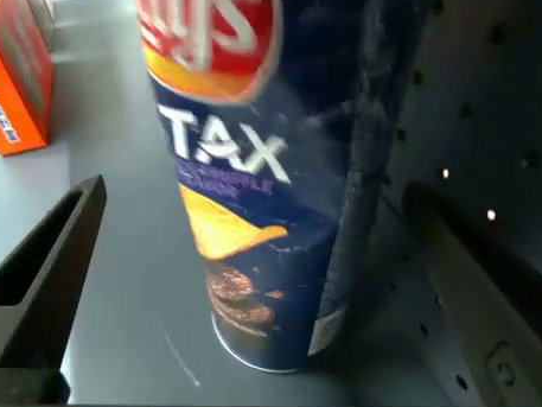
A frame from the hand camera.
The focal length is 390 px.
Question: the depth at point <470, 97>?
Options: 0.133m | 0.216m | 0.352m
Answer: 0.133m

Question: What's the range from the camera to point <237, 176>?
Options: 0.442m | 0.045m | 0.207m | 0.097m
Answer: 0.097m

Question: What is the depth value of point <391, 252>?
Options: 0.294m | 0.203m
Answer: 0.203m

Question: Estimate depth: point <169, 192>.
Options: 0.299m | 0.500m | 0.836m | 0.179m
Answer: 0.299m

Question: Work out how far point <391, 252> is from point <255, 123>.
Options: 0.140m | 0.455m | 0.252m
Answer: 0.140m

